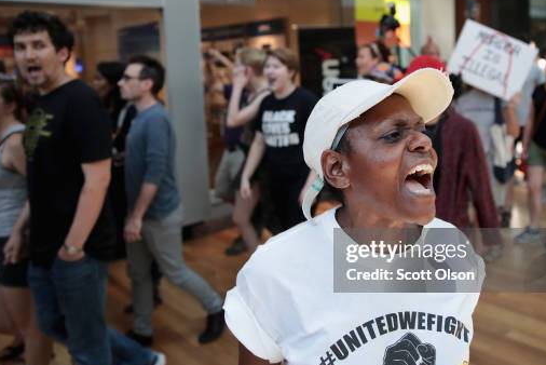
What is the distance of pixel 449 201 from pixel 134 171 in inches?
71.5

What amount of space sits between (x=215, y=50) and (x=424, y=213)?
5.26 meters

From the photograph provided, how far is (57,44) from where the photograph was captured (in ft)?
7.43

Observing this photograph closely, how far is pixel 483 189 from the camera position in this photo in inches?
118

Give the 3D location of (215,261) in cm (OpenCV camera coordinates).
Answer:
(-52, 72, 507)

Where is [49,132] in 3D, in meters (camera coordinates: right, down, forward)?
(-0.86, -0.19, 2.16)

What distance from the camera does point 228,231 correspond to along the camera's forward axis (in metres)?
6.07

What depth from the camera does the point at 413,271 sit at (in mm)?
1101

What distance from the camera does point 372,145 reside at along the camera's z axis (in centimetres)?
107

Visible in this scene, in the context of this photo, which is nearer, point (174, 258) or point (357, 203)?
point (357, 203)

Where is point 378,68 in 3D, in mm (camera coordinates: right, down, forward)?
(772, -836, 4114)

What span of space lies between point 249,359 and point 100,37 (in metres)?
5.92

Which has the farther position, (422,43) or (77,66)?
(422,43)

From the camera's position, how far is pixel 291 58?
370 centimetres

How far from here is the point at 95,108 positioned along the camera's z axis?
219cm

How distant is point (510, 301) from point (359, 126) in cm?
328

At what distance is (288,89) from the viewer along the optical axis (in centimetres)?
373

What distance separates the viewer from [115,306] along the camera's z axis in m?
4.21

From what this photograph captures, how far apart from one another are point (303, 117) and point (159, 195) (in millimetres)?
1045

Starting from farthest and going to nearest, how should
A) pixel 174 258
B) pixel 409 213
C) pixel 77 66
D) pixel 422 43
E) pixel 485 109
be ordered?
pixel 422 43, pixel 77 66, pixel 485 109, pixel 174 258, pixel 409 213

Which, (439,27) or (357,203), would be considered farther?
(439,27)

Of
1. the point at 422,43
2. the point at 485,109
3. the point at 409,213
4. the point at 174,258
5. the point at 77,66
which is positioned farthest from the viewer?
the point at 422,43

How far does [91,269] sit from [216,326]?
1466 mm
